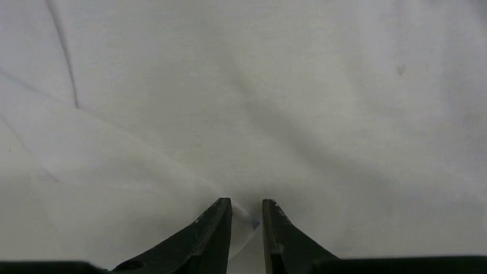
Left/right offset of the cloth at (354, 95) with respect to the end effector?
Probably 5.0 cm to the right.
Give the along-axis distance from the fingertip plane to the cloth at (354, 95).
3.8 cm in the pointing direction.
